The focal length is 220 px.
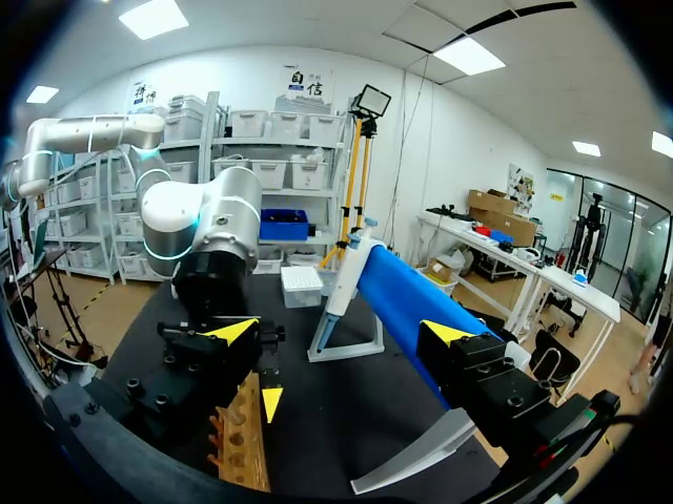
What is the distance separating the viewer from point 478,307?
198.6cm

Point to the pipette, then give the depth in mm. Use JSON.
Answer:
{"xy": [350, 273], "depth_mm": 295}

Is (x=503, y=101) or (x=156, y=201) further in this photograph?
(x=503, y=101)

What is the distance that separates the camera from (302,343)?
45.2 centimetres

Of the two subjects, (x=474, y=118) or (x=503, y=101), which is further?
(x=474, y=118)

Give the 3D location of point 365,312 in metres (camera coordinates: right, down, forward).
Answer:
(0.067, 0.185, 0.589)

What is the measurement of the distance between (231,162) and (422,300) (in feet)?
5.597

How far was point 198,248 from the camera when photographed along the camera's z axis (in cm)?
23.2

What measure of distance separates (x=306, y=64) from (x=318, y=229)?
1.864 metres

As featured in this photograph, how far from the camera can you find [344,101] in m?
2.067

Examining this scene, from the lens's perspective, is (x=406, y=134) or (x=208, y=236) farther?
(x=406, y=134)

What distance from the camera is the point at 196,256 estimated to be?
16.7 cm

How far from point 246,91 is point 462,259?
3189 millimetres

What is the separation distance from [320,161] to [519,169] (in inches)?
157.42

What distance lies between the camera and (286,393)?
0.321m

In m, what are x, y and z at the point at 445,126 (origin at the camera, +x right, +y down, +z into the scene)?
(1.422, -1.621, 2.470)

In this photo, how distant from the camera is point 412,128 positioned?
2.371 m

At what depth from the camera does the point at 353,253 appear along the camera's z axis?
11.34 inches
